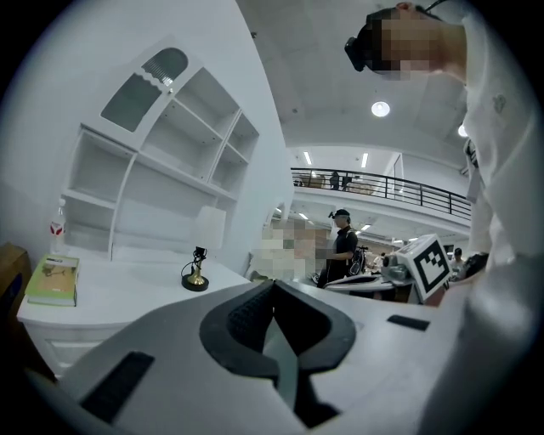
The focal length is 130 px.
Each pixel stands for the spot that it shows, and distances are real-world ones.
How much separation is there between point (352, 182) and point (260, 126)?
422.2 centimetres

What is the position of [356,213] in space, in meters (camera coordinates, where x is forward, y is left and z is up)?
(4.642, -3.410, 0.125)

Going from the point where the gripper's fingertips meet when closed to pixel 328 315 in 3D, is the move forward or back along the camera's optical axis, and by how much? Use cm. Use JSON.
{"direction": "back", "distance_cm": 5.8}

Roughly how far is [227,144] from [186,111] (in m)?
0.333

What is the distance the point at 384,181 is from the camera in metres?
3.686

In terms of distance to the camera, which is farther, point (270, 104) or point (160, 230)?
point (270, 104)

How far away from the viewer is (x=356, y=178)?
4.229 meters

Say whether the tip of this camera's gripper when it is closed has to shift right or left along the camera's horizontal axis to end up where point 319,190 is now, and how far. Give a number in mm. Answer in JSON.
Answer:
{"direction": "right", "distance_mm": 1677}

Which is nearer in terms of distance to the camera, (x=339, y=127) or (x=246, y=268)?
(x=246, y=268)

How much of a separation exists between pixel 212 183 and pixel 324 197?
13.472 feet

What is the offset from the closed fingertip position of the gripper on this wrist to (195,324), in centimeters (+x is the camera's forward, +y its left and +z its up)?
(-6.8, 4.2, 0.6)

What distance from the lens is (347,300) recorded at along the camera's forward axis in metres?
0.066

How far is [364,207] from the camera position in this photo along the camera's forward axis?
3.671 m

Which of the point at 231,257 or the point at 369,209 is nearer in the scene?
the point at 231,257

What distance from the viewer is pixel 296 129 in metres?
4.949

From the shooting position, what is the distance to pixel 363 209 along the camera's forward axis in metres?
3.678

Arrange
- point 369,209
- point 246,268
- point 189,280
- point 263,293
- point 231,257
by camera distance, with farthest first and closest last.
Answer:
point 369,209
point 246,268
point 231,257
point 189,280
point 263,293

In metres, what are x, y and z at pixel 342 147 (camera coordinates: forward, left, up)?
(4.604, -2.929, 2.910)

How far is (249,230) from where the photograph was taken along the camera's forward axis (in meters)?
1.594

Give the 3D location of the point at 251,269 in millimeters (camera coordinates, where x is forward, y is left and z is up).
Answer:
(1651, 282, -719)

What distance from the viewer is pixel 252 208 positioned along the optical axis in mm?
1565

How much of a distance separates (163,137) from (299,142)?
5.638 meters

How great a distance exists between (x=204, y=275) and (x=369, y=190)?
515.3 centimetres

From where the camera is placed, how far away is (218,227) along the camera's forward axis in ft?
1.762

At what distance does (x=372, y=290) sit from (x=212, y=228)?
21.59 inches

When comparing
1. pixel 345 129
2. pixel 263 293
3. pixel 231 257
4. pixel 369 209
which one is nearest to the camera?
pixel 263 293

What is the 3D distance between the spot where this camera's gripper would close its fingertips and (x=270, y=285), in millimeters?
15
